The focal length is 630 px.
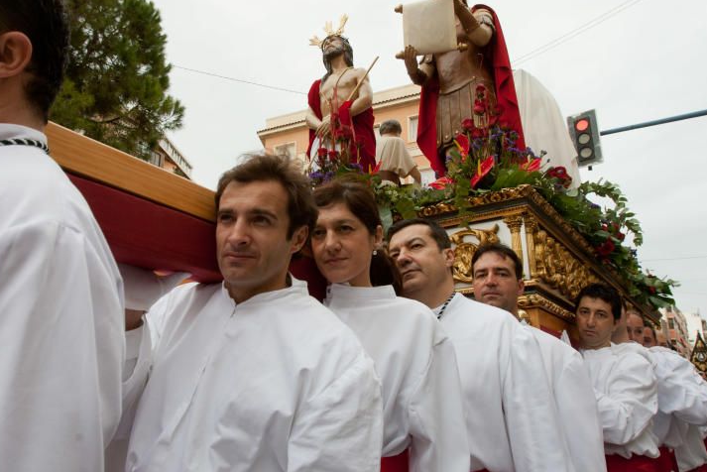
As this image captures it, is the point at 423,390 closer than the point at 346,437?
No

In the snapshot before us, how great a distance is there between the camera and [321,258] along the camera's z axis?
7.67 ft

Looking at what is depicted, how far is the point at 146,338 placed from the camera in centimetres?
184

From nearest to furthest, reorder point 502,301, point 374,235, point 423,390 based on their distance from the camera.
point 423,390
point 374,235
point 502,301

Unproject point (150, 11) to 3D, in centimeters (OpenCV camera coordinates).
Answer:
(-286, -316, 871)

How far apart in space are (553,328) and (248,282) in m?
3.38

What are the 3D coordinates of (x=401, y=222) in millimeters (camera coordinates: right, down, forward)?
(226, -65, 3064)

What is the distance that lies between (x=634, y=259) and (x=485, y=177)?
2820mm

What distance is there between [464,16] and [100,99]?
5062mm

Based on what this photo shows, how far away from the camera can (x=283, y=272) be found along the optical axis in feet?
6.17

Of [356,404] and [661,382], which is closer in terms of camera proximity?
[356,404]

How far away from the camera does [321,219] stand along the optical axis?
2.31 m

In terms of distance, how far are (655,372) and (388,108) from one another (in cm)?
2942

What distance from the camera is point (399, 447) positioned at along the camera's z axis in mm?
2057

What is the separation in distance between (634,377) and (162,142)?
292 inches

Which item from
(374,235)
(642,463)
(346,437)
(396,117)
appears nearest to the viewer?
(346,437)

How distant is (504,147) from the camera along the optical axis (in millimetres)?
4642

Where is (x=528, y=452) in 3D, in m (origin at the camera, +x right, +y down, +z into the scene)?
(0.71, 0.88, 2.63)

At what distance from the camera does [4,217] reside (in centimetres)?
89

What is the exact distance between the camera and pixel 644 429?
4287mm

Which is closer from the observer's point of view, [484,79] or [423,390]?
[423,390]

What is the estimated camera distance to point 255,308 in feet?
5.78

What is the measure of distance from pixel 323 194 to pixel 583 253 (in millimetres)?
3708
